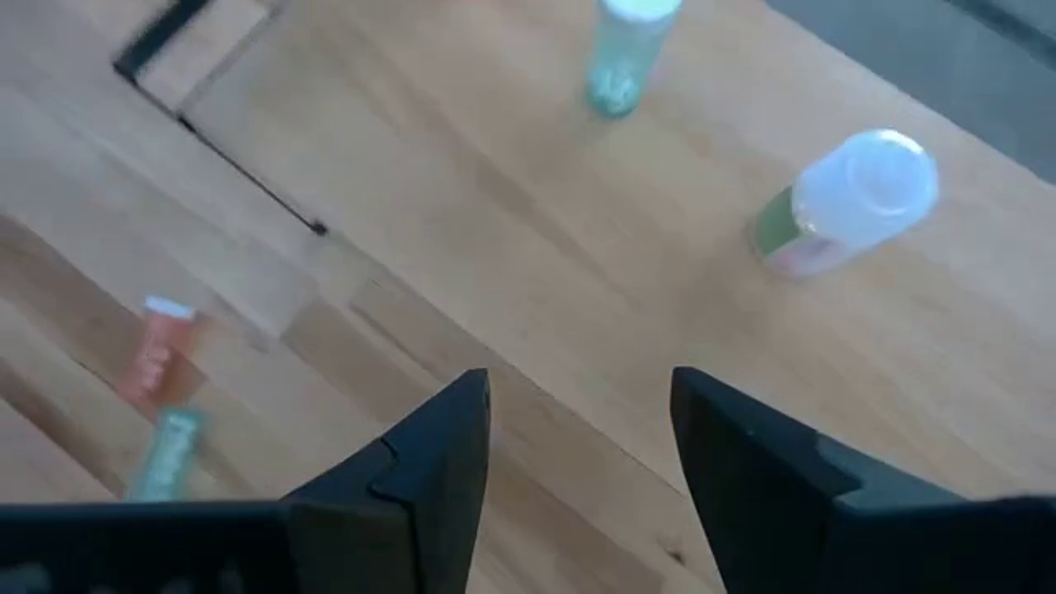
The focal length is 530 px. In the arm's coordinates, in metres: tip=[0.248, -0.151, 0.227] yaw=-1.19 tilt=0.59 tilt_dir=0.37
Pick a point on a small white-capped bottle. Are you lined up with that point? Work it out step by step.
Small white-capped bottle: at (860, 197)
Going straight down, the gripper lands at: (567, 407)
Offset right in the image ≈ 0.085 m
Offset up in the image ≈ 0.059 m
Image right, in the arm's axes = (cos(yaw), sin(yaw)) = (cos(-1.19), sin(-1.19)) = (0.372, -0.928)
Image up, in the arm's axes = (-sin(yaw), cos(yaw)) = (0.928, 0.372)
Move = offset right × image right + offset up × image up = 0.085 × (0.372, -0.928) + 0.059 × (0.928, 0.372) = (0.086, -0.057) m
New position = tip + move = (0.248, -0.151) + (0.086, -0.057) = (0.334, -0.208) m
Distance to move = √(0.086² + (-0.057)²) = 0.103 m
Lined up (within 0.02 m)? 0.103 ≥ 0.02, so no
